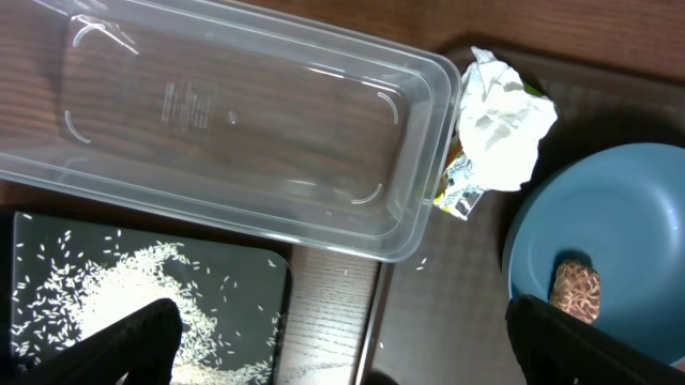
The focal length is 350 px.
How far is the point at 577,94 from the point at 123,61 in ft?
1.301

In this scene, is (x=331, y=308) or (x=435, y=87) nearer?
(x=435, y=87)

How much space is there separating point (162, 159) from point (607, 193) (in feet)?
1.329

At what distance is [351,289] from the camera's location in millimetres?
331

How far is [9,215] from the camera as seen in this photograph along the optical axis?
314 mm

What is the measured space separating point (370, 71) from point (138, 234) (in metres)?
0.255

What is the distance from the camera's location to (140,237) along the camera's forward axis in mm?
319

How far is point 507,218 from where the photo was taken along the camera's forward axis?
0.320 m

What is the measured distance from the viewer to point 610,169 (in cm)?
30.1

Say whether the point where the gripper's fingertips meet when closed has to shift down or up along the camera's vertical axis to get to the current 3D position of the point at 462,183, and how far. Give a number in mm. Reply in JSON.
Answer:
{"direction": "up", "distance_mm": 42}

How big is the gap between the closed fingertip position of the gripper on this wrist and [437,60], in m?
0.166

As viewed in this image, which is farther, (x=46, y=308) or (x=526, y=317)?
(x=46, y=308)

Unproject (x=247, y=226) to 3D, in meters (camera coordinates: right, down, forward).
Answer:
(-0.064, 0.022, 0.230)

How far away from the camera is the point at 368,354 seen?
1.119 feet

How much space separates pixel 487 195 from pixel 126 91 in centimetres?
33.3

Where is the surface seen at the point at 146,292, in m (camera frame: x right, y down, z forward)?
(-0.189, 0.095, 0.328)

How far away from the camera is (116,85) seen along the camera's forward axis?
0.299 meters

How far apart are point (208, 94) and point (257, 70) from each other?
0.158ft

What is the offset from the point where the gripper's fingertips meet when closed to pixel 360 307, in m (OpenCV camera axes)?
(0.015, 0.077, 0.239)

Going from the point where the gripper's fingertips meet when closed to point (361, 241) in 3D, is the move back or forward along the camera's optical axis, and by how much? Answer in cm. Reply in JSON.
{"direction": "forward", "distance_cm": 14.2}

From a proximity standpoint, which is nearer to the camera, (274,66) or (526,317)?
(526,317)

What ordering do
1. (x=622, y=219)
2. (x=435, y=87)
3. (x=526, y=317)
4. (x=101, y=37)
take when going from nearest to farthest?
(x=526, y=317) < (x=435, y=87) < (x=101, y=37) < (x=622, y=219)

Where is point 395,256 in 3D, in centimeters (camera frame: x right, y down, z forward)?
(3.2, 4.1, 22.4)

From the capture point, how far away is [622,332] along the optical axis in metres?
0.324

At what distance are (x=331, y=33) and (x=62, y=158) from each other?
0.253 m

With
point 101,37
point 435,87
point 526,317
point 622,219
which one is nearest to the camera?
point 526,317

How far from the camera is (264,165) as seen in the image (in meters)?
0.311
